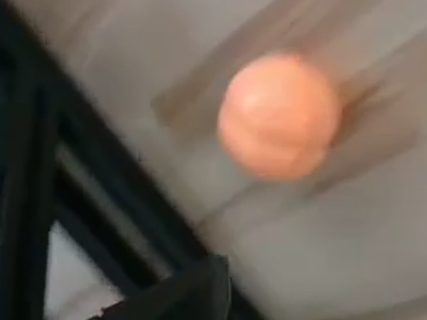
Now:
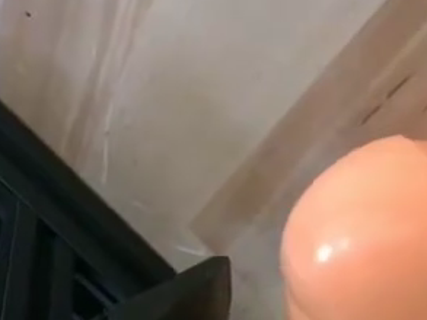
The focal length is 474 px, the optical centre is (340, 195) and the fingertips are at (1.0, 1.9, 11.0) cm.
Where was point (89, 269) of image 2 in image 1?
[71, 128]
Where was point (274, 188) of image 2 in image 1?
[215, 77]
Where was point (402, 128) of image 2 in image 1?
[291, 46]
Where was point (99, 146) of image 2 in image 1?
[89, 42]
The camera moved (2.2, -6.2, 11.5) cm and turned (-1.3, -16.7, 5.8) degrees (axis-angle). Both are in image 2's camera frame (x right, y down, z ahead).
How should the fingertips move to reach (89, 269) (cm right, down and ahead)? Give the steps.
In image 1: (71, 128)
Lens distortion: small
With the camera's turn undone = (71, 128) rotated by (1.3, 16.7, -5.8) degrees = (226, 143)
Parallax in x = 226 - 89 = 137 px
Pixels from centre = 226 - 340 = -114 px
Depth = (focal length · move right - pixels from centre · move ahead) / parallax = (474 · 2.2 - (-114) · 11.5) / 137 = (1042.8 - (-1311)) / 137 = 2353.8 / 137 = 17.2 cm
Right of the camera = (x - centre x) · depth / focal length = (89 - 340) · 17.2 / 474 = -9.1 cm
Down from the camera = (y - centre y) · depth / focal length = (269 - 195) · 17.2 / 474 = 2.7 cm
Offset = (right, down, depth) - fingertips = (-9.1, 2.7, 17.2) - (1.0, 1.9, 11.0) = (-10.1, 0.8, 6.2) cm
Is that point where the fingertips would close? no
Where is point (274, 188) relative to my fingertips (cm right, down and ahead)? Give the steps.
In image 1: (215, 77)
Lens distortion: small
With the camera's turn undone = (215, 77) rotated by (1.3, 16.7, -5.8) degrees = (344, 76)
Parallax in y = 76 - 188 = -112 px
Pixels from centre = 76 - 195 = -119 px
Depth = (focal length · move down - pixels from centre · move ahead) / parallax = (474 · (-6.2) - (-119) · 11.5) / (-112) = (-2938.8 - (-1368.5)) / (-112) = -1570.3 / (-112) = 14.0 cm
Right of the camera = (x - centre x) · depth / focal length = (274 - 340) · 14.0 / 474 = -1.9 cm
Down from the camera = (y - centre y) · depth / focal length = (188 - 195) · 14.0 / 474 = -0.2 cm
Offset = (right, down, depth) - fingertips = (-1.9, -0.2, 14.0) - (1.0, 1.9, 11.0) = (-2.9, -2.1, 3.0) cm
Is that point where the fingertips would close? no
